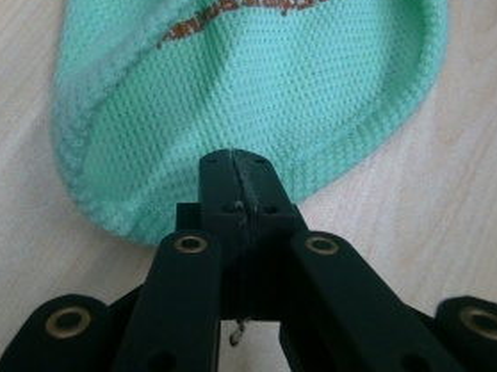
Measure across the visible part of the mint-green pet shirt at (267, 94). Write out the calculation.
True span ≈ 12.1 cm
Edges: (56, 94), (424, 94)
Span in pixels = 424 - 56 = 368 px
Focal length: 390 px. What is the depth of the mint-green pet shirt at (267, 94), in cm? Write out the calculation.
Depth = focal length * true span / span in pixels = 390 * 12.1 / 368 = 12.8 cm
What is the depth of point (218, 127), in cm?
10.1
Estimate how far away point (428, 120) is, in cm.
13.2
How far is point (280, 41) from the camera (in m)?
0.128
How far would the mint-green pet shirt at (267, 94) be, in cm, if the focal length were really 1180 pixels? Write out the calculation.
Depth = focal length * true span / span in pixels = 1180 * 12.1 / 368 = 38.8 cm
